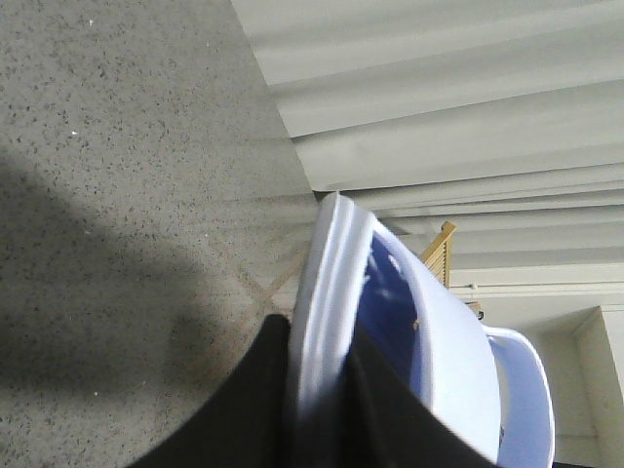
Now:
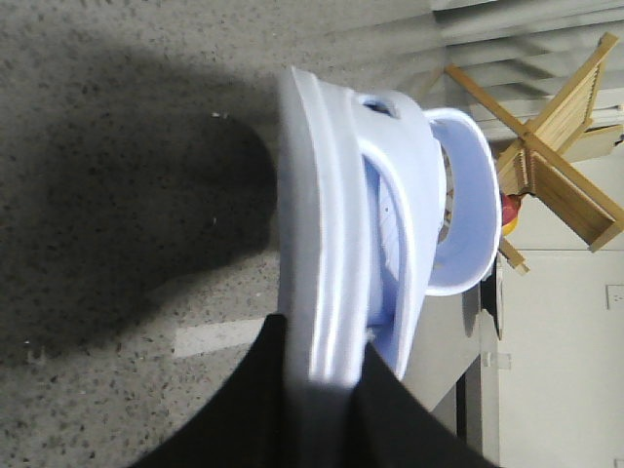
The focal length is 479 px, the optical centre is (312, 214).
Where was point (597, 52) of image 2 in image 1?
[440, 235]
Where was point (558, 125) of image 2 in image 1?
hidden
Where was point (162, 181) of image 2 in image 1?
[29, 273]
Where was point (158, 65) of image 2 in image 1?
[47, 188]
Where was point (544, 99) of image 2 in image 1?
hidden
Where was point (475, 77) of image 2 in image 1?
hidden
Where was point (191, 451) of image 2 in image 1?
on the gripper
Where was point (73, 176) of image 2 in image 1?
out of view
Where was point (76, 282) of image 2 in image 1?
out of view
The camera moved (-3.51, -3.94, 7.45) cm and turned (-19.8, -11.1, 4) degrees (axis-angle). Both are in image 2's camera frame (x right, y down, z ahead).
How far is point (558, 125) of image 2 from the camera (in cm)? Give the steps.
Match in image 1: hidden, so can't triangulate
Estimated depth ≈ 97.0 cm
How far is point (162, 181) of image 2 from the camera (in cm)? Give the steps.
Match in image 1: (29, 273)
Lens distortion: small
With the camera's turn undone = (29, 273) rotated by (19.8, 11.1, -4) degrees = (140, 122)
Shift in y = 122 − 181 = -59 px
Pixels from centre = 122 − 214 = -92 px
Depth = (focal length × move down − pixels from centre × move ahead) / shift = (479 × (-3.94) − (-92) × 7.45) / (-59) = (-1887.26 − (-685.4)) / (-59) = -1201.86 / (-59) = 20.4 cm
